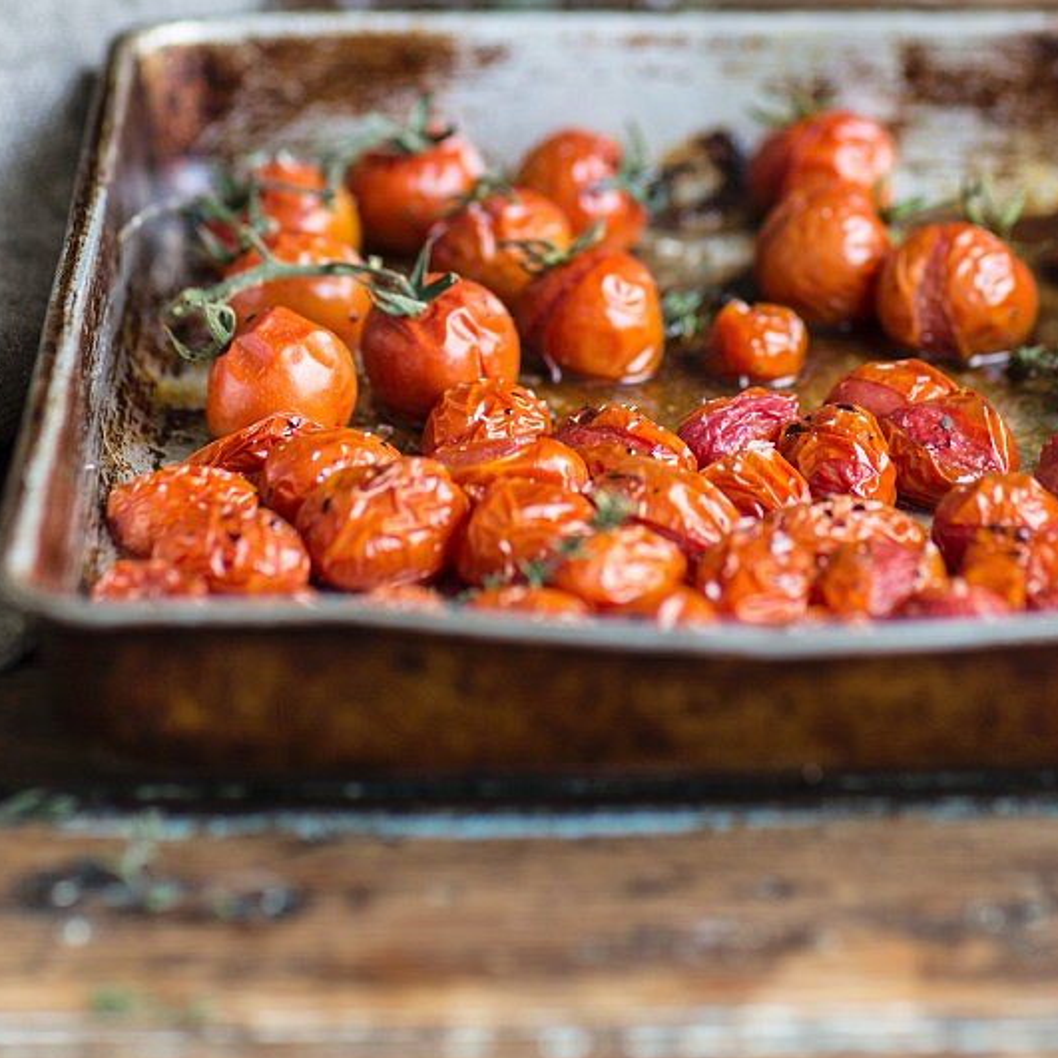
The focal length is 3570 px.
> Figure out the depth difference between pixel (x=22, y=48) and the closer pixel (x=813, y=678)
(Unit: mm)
About 159 mm.
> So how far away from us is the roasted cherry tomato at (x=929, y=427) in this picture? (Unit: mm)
About 614 mm.
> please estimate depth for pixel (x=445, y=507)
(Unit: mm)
About 589 mm.
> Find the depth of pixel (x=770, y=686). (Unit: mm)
About 550 mm.
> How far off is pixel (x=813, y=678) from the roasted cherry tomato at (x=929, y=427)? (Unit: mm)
About 76 mm.
